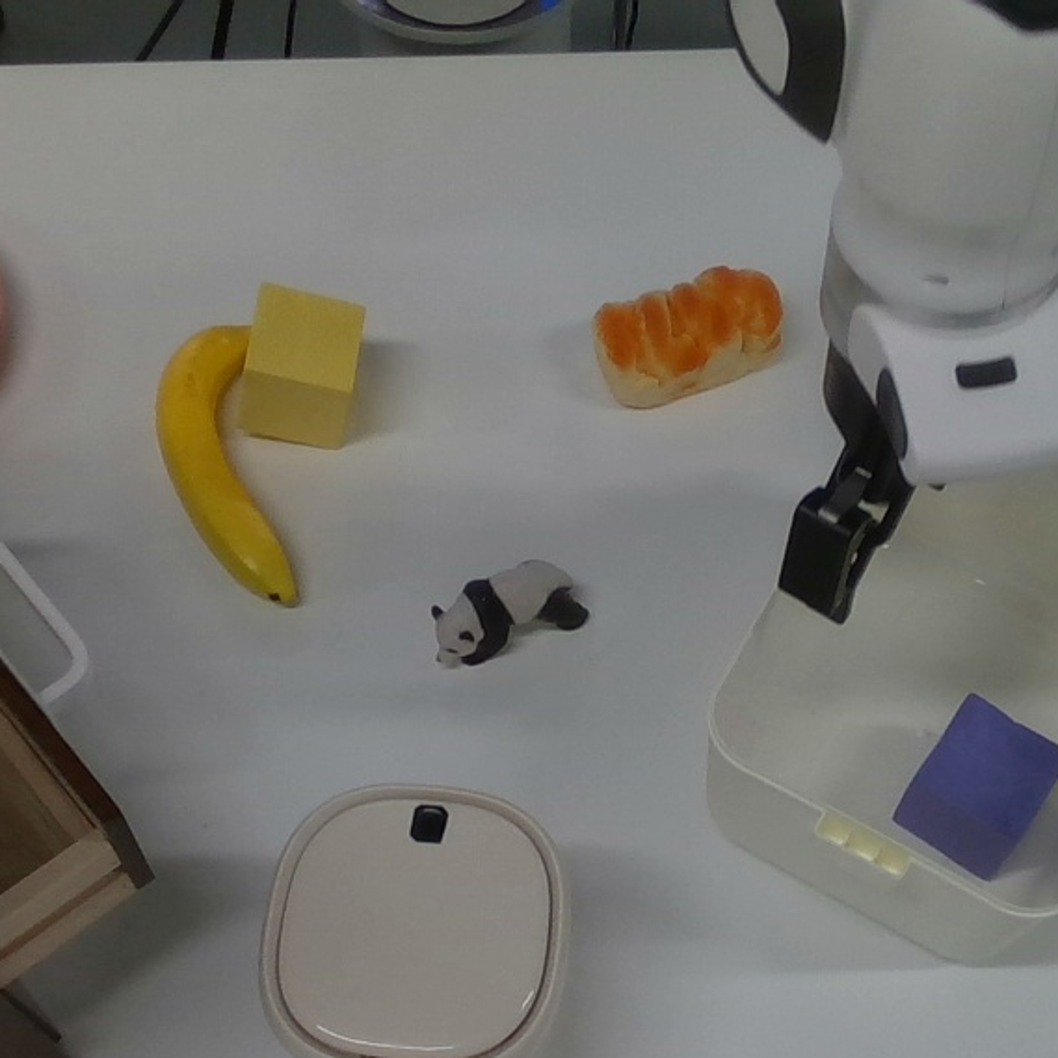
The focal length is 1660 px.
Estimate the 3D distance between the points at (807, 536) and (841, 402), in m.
0.06
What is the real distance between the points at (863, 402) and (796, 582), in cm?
9.8
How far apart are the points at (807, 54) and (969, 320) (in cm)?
10.8
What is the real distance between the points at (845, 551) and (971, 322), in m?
0.13
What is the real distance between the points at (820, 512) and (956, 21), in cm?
23.4
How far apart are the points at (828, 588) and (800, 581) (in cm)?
1.7
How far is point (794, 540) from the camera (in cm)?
70.5
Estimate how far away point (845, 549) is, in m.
0.69
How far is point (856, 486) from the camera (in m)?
0.70
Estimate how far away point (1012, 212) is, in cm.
54.3
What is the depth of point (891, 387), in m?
0.60
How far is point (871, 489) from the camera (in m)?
0.70
